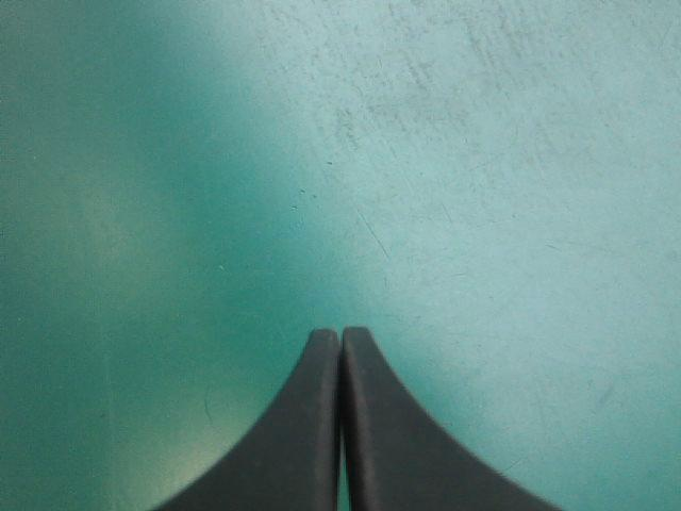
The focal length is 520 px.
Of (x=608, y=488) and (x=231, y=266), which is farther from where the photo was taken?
(x=231, y=266)

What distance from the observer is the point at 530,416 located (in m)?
0.33

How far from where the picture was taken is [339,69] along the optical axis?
419 millimetres

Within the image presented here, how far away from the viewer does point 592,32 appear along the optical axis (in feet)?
1.29

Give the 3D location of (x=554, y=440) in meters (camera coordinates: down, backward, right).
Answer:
(0.130, -0.327, 0.134)

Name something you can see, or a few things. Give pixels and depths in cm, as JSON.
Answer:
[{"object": "bare teal-green cover", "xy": [479, 160], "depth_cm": 38.0}]

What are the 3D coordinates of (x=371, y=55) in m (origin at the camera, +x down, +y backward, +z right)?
(-0.137, -0.418, 0.028)

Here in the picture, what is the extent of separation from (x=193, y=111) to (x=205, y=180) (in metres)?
0.06

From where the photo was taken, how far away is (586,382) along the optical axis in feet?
1.09

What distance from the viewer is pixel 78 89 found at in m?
0.46

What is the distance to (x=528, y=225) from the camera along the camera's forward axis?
0.36 meters

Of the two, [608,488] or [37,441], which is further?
[37,441]

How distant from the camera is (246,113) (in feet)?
1.39

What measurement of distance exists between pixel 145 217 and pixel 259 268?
0.10m

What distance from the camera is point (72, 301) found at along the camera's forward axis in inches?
15.96

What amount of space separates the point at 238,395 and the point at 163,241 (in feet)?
0.43

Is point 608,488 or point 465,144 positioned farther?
point 465,144

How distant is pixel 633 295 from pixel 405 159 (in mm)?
175
